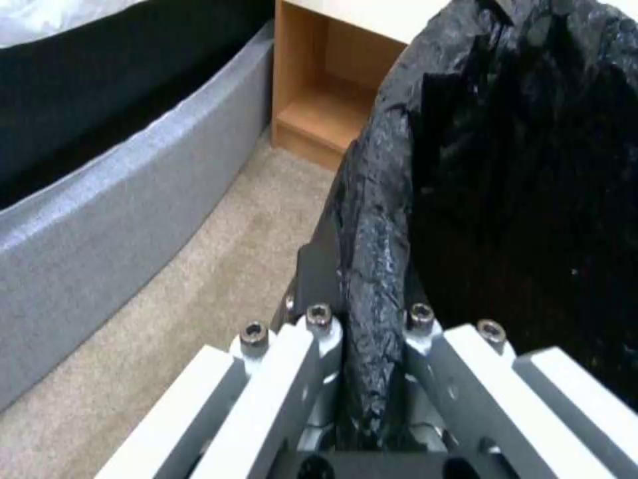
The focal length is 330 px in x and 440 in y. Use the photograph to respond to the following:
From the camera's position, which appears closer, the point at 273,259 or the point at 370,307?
the point at 370,307

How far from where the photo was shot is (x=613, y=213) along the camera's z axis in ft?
0.564

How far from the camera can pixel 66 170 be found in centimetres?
42.6

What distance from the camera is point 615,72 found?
14.7 cm

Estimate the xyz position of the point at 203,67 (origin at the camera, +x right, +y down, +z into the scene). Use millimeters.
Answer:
(-215, -240, 607)

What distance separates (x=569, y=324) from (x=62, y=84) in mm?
538

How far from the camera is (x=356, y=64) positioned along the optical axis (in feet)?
3.194

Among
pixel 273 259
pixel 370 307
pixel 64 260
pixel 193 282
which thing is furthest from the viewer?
pixel 273 259

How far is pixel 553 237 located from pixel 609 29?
86 mm

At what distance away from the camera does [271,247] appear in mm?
658

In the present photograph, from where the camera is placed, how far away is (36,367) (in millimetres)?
435

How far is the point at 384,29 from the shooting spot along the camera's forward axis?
0.627 metres

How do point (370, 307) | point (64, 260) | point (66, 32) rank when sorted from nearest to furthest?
point (370, 307)
point (66, 32)
point (64, 260)

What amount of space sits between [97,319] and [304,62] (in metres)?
0.648

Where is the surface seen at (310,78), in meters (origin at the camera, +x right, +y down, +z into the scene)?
(-0.023, -0.340, 0.922)

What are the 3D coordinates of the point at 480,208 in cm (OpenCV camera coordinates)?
(9.9, -1.4, 19.8)

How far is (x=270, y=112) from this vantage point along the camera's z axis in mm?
864

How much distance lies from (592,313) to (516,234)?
0.181 feet

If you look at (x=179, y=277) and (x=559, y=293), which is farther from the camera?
(x=179, y=277)

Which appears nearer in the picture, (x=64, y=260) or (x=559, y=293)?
(x=559, y=293)

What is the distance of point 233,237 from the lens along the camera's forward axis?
0.657 metres

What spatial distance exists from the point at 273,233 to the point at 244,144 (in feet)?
0.631

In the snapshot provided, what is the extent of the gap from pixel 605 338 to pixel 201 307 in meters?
0.523
